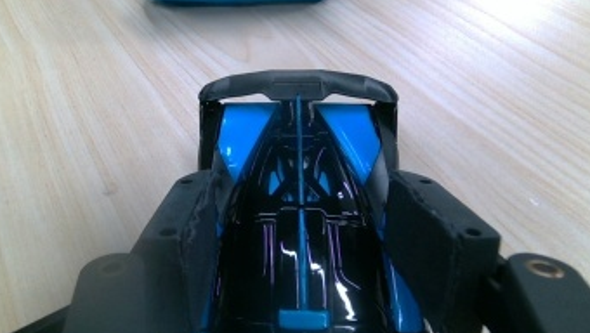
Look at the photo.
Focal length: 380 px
farther from camera: the toy car @ 301,229 than the surface at 106,314? Answer: Yes.
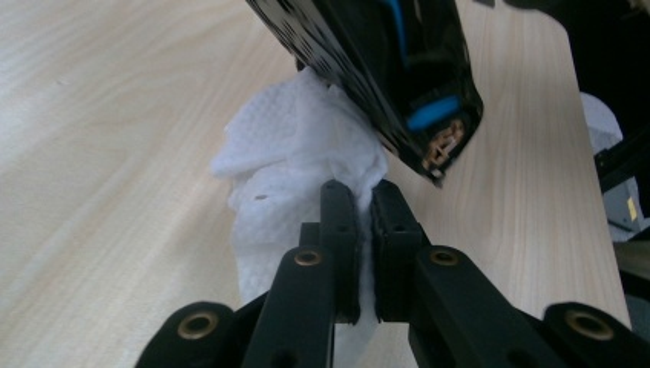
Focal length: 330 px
farther from camera: the crumpled white wet wipe @ 296,157 than the pale wooden desk @ 108,154? Answer: No.
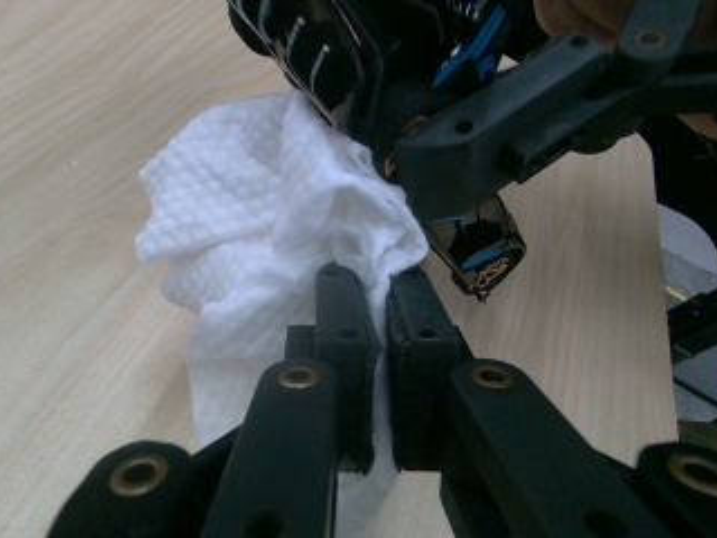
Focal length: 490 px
farther from camera: the toy car @ 471,240 than the crumpled white wipe @ 272,225? Answer: Yes.
